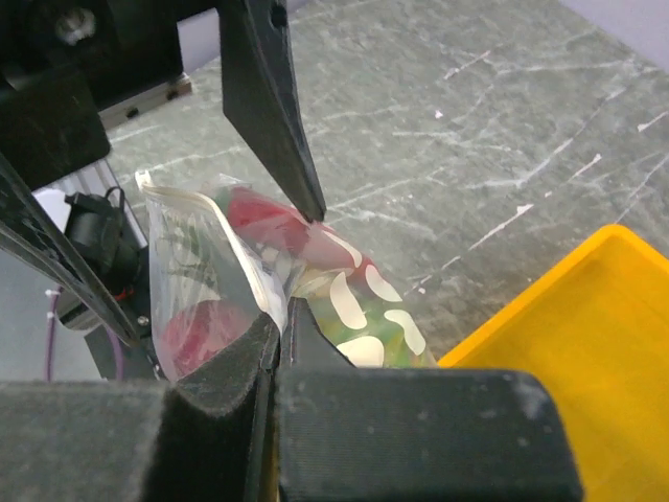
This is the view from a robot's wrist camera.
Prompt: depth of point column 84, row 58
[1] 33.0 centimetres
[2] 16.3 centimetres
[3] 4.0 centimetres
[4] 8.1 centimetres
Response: 2

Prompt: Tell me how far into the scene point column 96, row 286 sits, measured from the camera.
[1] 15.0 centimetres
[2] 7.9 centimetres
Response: 1

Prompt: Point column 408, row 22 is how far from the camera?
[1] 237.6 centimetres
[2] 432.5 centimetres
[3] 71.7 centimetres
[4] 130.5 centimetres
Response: 3

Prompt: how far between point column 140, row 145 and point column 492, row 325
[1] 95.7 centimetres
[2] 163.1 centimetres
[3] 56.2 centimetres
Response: 3

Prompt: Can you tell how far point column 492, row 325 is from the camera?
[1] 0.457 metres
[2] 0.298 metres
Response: 1

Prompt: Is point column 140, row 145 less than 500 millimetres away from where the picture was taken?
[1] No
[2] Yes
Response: 1

